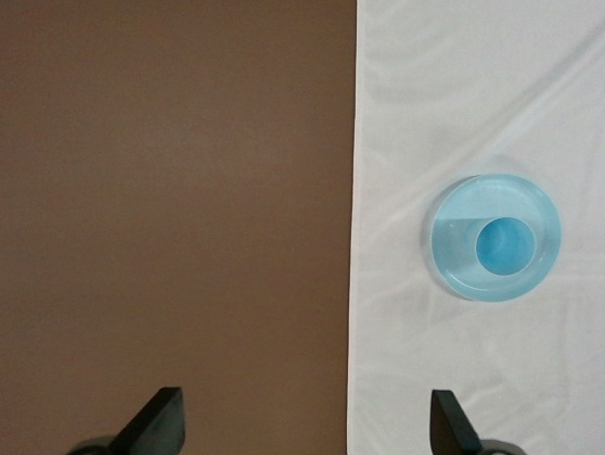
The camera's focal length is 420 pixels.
Would you mind estimating how wide the cup is? Write numbers in words.
eight centimetres
